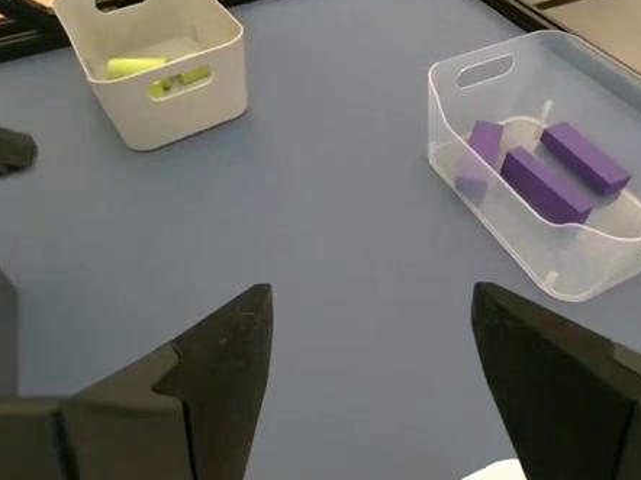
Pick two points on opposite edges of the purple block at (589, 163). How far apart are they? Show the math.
Actual size: about 7.7 cm
Edges: (548, 127), (620, 190)
Size in pixels = sqrt((620 - 548)^2 + (190 - 127)^2) = 96 px
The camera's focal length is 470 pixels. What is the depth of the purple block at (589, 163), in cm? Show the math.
Distance = focal length * actual size / size in pixels = 470 * 7.7 / 96 = 37.7 cm
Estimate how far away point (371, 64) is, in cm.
50.4
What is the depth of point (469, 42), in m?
0.524
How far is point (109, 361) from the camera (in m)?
0.300
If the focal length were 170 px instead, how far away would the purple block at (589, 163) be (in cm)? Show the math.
Distance = focal length * actual size / size in pixels = 170 * 7.7 / 96 = 13.6 cm
